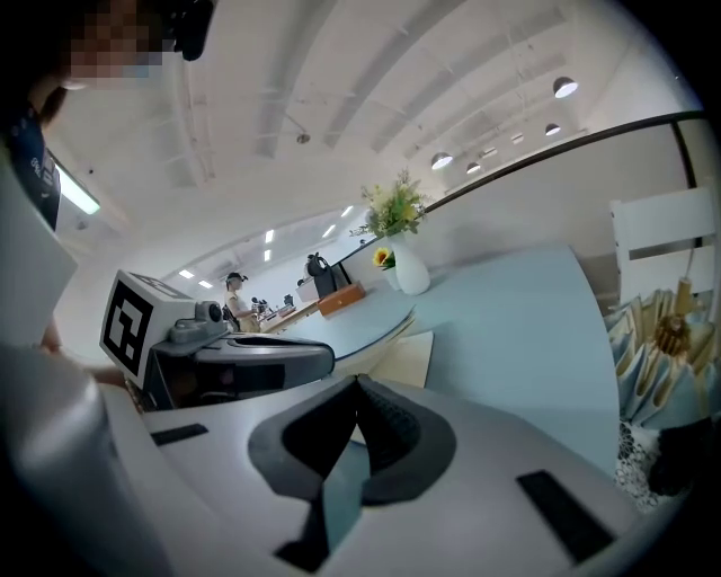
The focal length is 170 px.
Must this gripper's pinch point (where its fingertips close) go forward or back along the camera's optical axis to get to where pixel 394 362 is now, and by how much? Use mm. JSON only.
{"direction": "forward", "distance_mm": 157}

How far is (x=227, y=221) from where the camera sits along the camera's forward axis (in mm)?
2159

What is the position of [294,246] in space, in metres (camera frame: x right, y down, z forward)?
(-1.972, -1.383, 4.884)

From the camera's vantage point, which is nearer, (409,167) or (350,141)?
(350,141)

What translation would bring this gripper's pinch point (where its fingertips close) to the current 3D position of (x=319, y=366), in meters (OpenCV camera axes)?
(-0.024, 0.004, 0.016)

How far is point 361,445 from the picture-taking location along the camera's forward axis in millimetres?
146

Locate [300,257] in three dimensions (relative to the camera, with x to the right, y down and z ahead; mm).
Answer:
(-1915, -1105, 5262)

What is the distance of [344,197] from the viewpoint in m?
3.304

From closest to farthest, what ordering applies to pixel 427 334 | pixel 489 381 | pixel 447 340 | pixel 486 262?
pixel 489 381, pixel 447 340, pixel 427 334, pixel 486 262

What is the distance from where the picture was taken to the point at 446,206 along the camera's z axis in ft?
1.850

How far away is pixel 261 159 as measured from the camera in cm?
241.9

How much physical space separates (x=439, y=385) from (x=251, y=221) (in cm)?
313.1

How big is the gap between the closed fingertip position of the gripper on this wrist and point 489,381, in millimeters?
167

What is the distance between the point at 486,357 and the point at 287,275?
17.753ft

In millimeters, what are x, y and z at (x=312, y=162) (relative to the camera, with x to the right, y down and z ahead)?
(-961, -2643, 2930)

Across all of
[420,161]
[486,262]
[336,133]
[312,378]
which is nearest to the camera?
[312,378]

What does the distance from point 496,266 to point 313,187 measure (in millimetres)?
3457

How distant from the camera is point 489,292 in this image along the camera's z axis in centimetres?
31.6

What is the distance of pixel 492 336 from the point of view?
0.682 feet

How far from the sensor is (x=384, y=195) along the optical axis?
41.4 centimetres

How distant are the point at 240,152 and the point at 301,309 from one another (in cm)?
289.4

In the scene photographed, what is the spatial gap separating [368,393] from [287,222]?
10.407 ft

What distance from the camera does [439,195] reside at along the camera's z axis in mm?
4741

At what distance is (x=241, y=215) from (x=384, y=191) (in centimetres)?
287.0

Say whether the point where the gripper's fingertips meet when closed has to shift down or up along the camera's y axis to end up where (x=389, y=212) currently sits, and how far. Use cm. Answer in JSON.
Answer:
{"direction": "up", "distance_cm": 26.2}

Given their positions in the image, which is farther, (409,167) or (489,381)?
(409,167)

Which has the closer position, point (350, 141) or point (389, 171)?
point (350, 141)
